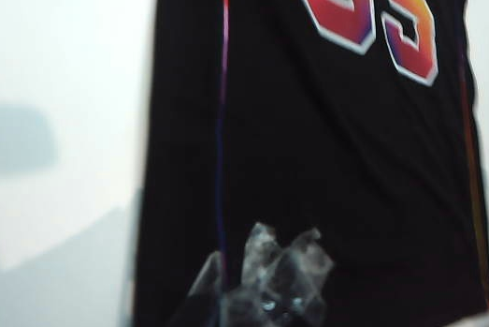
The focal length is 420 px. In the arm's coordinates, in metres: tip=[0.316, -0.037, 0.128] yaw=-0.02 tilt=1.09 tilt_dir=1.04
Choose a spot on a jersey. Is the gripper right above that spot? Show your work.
Jersey: pixel (336, 160)
Where the gripper would land: (62, 270)
Gap right in the picture ≈ 0.168 m
Gap up in the picture ≈ 0.073 m
Picture right, in the arm's axes = (cos(yaw), sin(yaw)) = (cos(-0.02), sin(-0.02)) = (1.000, -0.020)
Picture up, in the arm's axes = (-sin(yaw), cos(yaw)) = (0.020, 1.000)
Move = gap right × picture right + gap up × picture up = 0.168 × (1.000, -0.020) + 0.073 × (0.020, 1.000) = (0.169, 0.070) m
New position = tip + move = (0.316, -0.037) + (0.169, 0.070) = (0.485, 0.033) m
Distance to move = √(0.169² + 0.070²) = 0.183 m
Lined up (within 0.02 m)? 0.183 ≥ 0.02, so no
